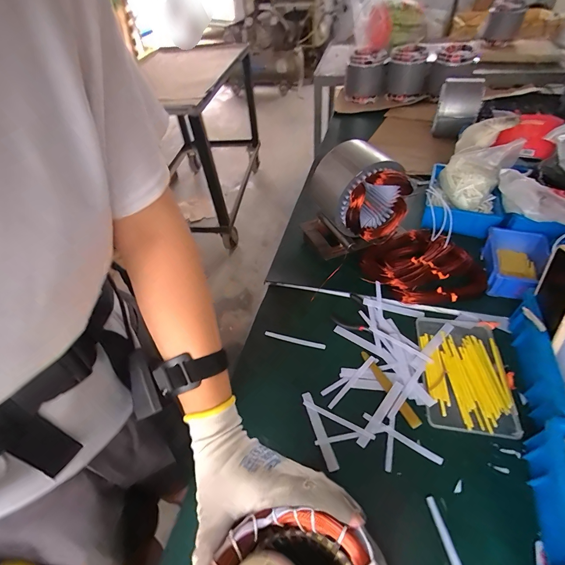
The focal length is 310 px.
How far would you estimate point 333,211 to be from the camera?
60.1 centimetres

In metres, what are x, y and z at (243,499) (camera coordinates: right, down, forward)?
(-0.032, 0.181, 0.258)

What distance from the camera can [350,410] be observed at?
460mm

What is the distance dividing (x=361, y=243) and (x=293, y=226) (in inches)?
6.85

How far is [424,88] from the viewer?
1.196m

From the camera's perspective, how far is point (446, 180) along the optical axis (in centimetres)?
73.1

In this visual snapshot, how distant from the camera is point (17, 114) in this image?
0.523ft

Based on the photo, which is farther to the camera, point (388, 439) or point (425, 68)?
point (425, 68)

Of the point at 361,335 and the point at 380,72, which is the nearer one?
the point at 361,335

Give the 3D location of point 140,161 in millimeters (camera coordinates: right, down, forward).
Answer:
(-115, -98, 250)

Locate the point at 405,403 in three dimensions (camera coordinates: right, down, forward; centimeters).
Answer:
(18.3, 18.0, 45.8)

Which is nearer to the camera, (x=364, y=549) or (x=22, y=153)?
(x=22, y=153)

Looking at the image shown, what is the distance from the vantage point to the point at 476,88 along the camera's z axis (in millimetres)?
870

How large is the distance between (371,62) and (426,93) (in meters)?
0.245

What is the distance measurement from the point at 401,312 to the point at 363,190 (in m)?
0.231

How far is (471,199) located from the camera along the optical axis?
2.224ft

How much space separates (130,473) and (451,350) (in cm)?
49.2

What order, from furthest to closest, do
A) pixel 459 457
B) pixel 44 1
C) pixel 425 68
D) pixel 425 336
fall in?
pixel 425 68 → pixel 425 336 → pixel 459 457 → pixel 44 1

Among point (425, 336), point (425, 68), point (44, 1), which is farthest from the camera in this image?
point (425, 68)

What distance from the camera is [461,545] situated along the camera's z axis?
1.155 ft

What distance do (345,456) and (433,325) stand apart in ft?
0.904

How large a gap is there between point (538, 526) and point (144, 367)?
1.586ft

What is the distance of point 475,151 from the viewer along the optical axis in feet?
2.212
